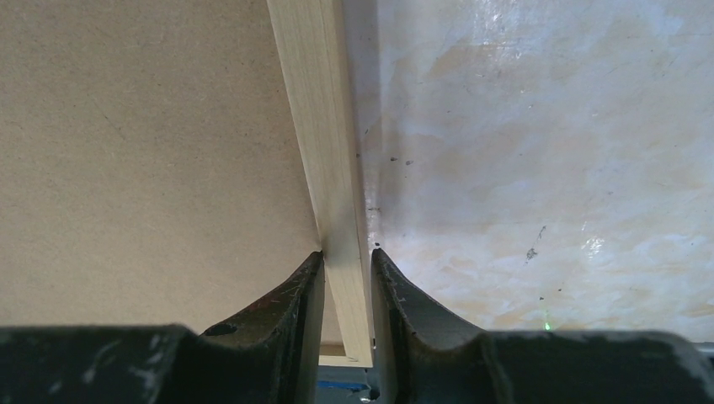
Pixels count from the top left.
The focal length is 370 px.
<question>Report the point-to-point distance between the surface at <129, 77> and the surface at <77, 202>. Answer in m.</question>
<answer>0.073</answer>
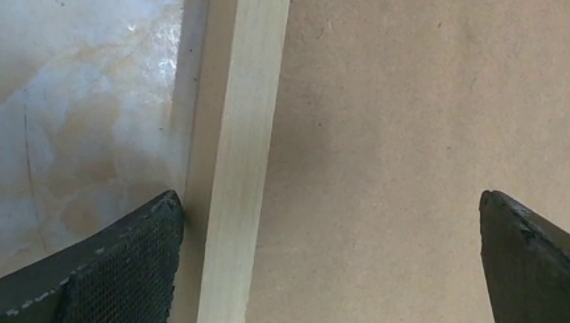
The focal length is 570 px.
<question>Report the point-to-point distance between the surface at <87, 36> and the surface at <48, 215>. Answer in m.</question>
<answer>0.043</answer>
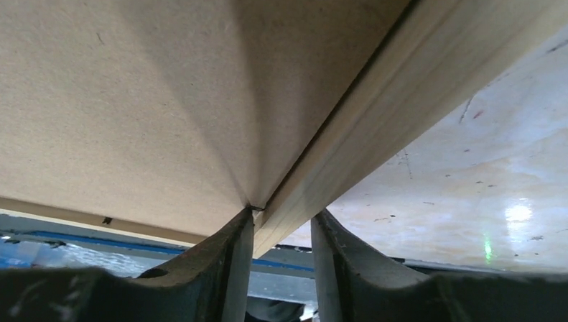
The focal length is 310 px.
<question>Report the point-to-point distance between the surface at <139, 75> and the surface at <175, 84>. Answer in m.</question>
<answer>0.008</answer>
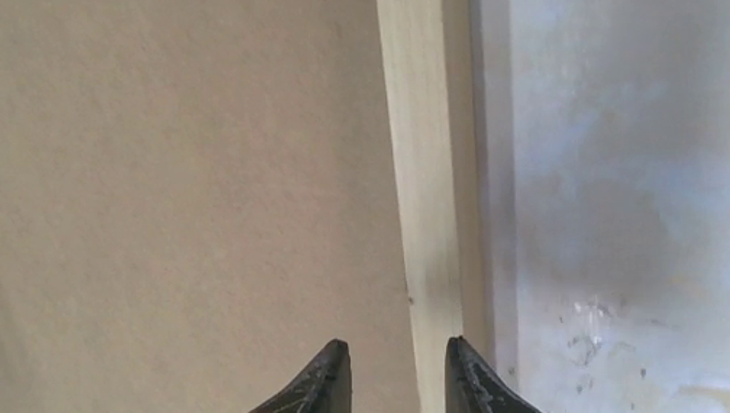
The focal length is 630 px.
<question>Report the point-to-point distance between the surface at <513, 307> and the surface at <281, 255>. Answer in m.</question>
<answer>0.074</answer>
